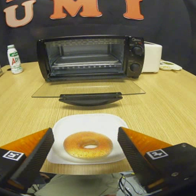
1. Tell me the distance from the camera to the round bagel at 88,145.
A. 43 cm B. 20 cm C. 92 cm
B
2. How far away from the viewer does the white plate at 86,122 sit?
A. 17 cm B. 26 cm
B
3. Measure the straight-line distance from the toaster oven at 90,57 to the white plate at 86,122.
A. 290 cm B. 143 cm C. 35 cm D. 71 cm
C
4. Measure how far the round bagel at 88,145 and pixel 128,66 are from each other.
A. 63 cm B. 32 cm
B
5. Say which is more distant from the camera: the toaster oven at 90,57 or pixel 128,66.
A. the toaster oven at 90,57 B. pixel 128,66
A
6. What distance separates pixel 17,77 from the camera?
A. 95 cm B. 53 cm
B
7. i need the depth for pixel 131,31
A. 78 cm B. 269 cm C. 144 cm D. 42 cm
A
